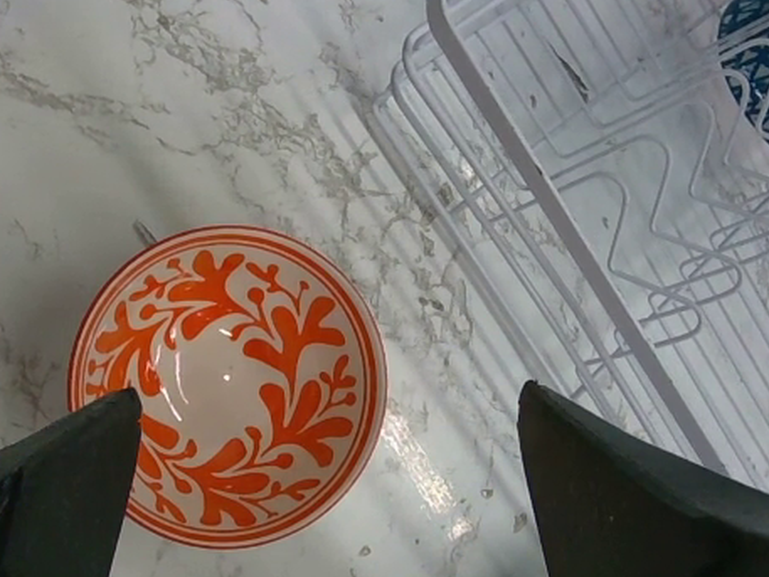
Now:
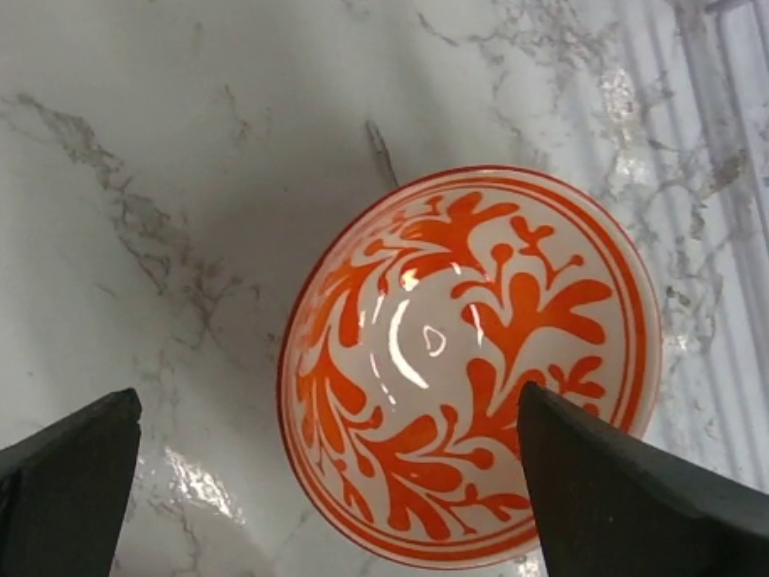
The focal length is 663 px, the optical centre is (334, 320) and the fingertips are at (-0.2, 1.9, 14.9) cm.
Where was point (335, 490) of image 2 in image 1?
[150, 504]
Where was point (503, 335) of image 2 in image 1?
[281, 360]
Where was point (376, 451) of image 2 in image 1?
[193, 474]
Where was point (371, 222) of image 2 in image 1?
[120, 288]
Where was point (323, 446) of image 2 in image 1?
[138, 475]
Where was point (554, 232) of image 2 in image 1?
[279, 268]
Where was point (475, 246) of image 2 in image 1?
[234, 295]
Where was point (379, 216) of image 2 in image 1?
[125, 281]
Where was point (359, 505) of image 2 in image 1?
[172, 512]
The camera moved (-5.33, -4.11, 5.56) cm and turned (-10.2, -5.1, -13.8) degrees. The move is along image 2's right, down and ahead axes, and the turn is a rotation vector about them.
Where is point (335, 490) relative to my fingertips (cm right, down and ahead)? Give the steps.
In image 1: (150, 504)
Lens distortion: small
Corrected for the turn = (150, 504) rotated by (10.2, 5.1, 13.8) degrees = (193, 341)
Parallax in y = 341 - 490 = -149 px
Pixels from centre = 341 - 320 = 21 px
Depth = (focal length * move down - pixels from centre * move ahead) / parallax = (663 * (-4.11) - 21 * 5.56) / (-149) = (-2724.93 - 116.76) / (-149) = -2841.69 / (-149) = 19.1 cm
Right of the camera = (x - centre x) * depth / focal length = (335 - 334) * 19.1 / 663 = 0.0 cm
Down from the camera = (y - centre y) * depth / focal length = (490 - 320) * 19.1 / 663 = 4.9 cm
From the fingertips = (right, down, depth) - fingertips = (0.0, 4.9, 19.1) - (-0.2, 1.9, 14.9) = (0.2, 3.0, 4.2) cm
Between the fingers? no
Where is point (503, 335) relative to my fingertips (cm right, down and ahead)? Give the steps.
In image 1: (281, 360)
Lens distortion: small
Corrected for the turn = (281, 360) rotated by (10.2, 5.1, 13.8) degrees = (346, 236)
Parallax in x = 346 - 503 = -157 px
Pixels from centre = 346 - 334 = 12 px
Depth = (focal length * move right - pixels from centre * move ahead) / parallax = (663 * (-5.33) - 12 * 5.56) / (-157) = (-3533.79 - 66.72) / (-157) = -3600.51 / (-157) = 22.9 cm
Right of the camera = (x - centre x) * depth / focal length = (503 - 334) * 22.9 / 663 = 5.8 cm
Down from the camera = (y - centre y) * depth / focal length = (335 - 320) * 22.9 / 663 = 0.5 cm
From the fingertips = (right, down, depth) - fingertips = (5.8, 0.5, 22.9) - (-0.2, 1.9, 14.9) = (6.0, -1.4, 8.0) cm
Between the fingers? no
